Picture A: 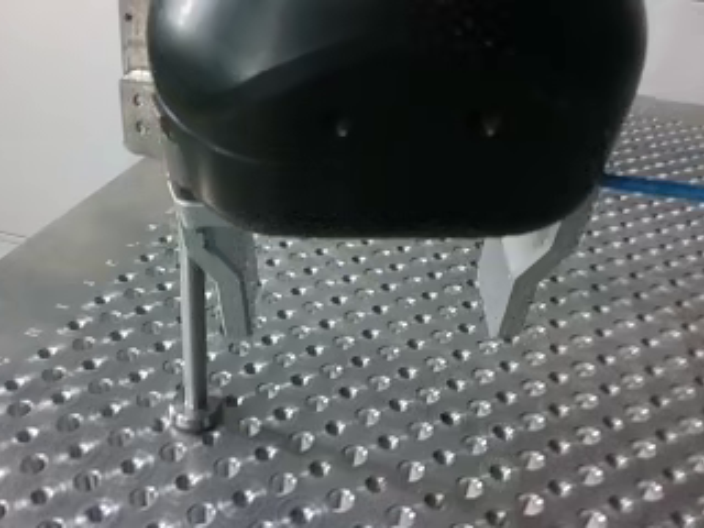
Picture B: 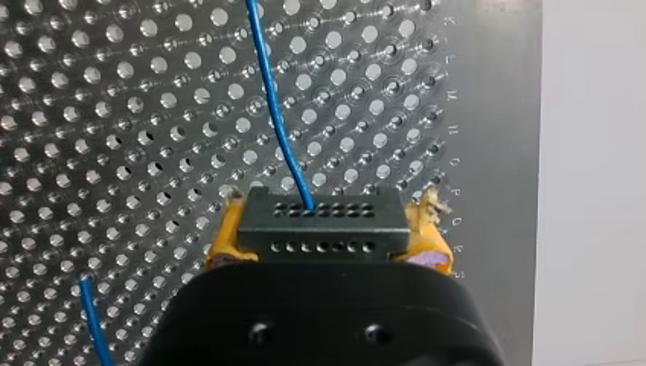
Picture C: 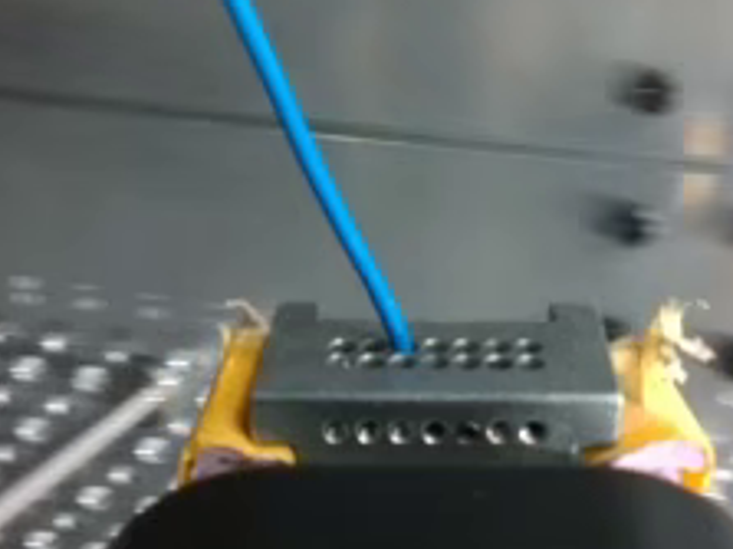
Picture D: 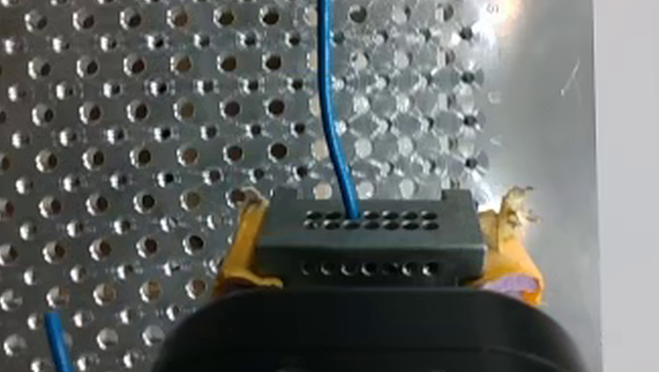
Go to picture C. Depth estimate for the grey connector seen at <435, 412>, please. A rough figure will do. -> The grey connector seen at <435, 412> appears at a camera distance of 11 cm.
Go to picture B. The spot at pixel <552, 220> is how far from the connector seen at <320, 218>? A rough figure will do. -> A straight line from the connector seen at <320, 218> to the spot at pixel <552, 220> would be 23 cm long.
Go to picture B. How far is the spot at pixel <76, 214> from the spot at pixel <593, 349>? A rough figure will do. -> The spot at pixel <76, 214> and the spot at pixel <593, 349> sit about 37 cm from each other.
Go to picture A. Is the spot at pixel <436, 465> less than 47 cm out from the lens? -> yes
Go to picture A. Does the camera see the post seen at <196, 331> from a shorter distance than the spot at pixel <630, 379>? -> yes
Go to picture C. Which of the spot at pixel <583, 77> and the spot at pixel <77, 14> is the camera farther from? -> Comparing the spot at pixel <77, 14> and the spot at pixel <583, 77>, the more distant object is the spot at pixel <77, 14>.
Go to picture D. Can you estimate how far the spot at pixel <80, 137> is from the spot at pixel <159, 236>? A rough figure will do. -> The spot at pixel <80, 137> lies at a distance from the spot at pixel <159, 236> of about 6 cm.
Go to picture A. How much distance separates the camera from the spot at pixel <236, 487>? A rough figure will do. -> The spot at pixel <236, 487> has a depth from the camera of 22 cm.
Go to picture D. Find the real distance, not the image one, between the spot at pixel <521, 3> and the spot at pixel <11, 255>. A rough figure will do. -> The Euclidean distance from the spot at pixel <521, 3> to the spot at pixel <11, 255> measures 26 cm.
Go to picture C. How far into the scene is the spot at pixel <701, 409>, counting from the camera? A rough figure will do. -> The camera is separated from the spot at pixel <701, 409> by 24 cm.
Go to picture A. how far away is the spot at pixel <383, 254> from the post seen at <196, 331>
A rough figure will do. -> The distance of the post seen at <196, 331> from the spot at pixel <383, 254> is about 16 cm.
